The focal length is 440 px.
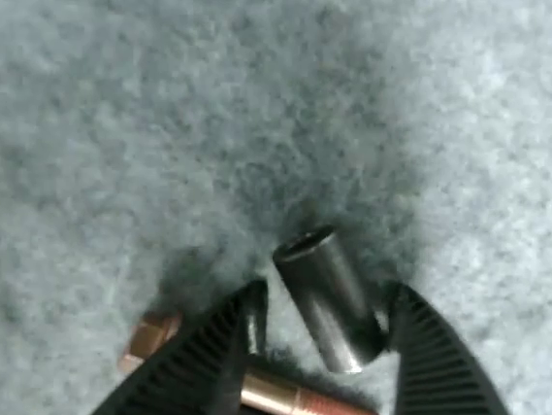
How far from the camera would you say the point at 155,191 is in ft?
0.411

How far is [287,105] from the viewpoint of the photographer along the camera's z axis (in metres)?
0.121

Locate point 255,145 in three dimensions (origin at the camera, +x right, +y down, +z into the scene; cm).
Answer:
(-0.6, -1.7, 12.3)

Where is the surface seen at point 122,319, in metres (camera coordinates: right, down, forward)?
(-0.045, 0.033, 0.132)

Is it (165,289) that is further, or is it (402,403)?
(165,289)

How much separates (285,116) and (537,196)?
0.252 ft

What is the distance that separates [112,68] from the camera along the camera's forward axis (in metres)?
0.120

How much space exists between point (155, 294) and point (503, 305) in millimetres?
105

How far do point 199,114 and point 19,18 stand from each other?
2.04 inches

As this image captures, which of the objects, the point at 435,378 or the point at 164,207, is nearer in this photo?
the point at 435,378

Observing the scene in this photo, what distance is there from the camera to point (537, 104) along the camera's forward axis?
0.120 metres

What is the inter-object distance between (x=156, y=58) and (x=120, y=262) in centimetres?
5.8

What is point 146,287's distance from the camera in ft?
0.427

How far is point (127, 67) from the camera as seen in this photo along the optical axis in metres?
0.120

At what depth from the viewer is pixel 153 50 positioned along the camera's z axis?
0.391 feet

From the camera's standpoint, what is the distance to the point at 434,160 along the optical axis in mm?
122

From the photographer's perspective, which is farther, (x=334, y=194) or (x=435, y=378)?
(x=334, y=194)

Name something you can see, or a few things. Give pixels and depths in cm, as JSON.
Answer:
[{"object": "sleeve", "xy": [328, 299], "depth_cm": 11.4}]
